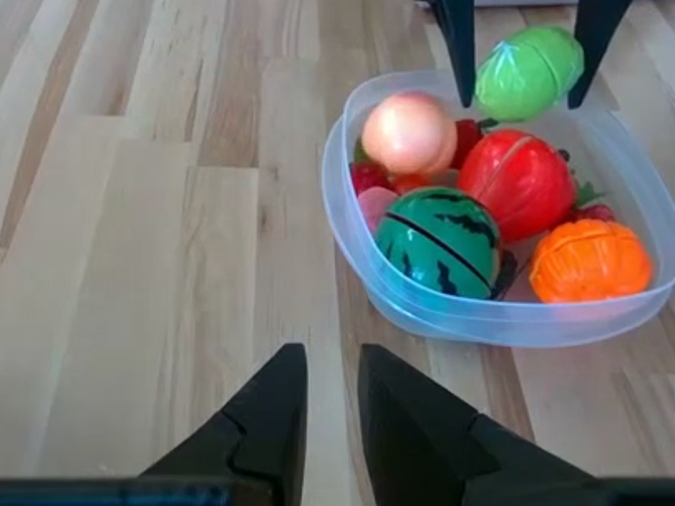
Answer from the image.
check: width of the red fruit < 20 millimeters?

no

please estimate depth for the red fruit
(Unit: mm) Number only.

256

